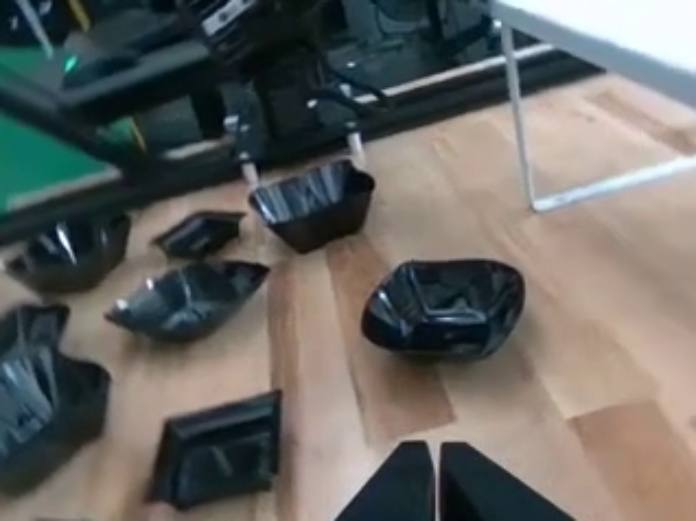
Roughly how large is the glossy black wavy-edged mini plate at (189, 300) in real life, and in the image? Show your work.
True size ≈ 9.7 cm
Edge pixels: (126, 328), (268, 271)
Size in pixels = √((268 − 126)² + (328 − 271)²) = 153 px
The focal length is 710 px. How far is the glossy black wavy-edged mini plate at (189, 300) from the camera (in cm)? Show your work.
Depth = focal length × true size ÷ size in pixels = 710 × 9.7 ÷ 153 = 45.0 cm
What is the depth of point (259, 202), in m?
0.557
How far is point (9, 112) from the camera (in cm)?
65.7
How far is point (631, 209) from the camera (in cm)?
45.7
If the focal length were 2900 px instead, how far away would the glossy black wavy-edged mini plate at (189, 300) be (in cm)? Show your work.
Depth = focal length × true size ÷ size in pixels = 2900 × 9.7 ÷ 153 = 183.9 cm
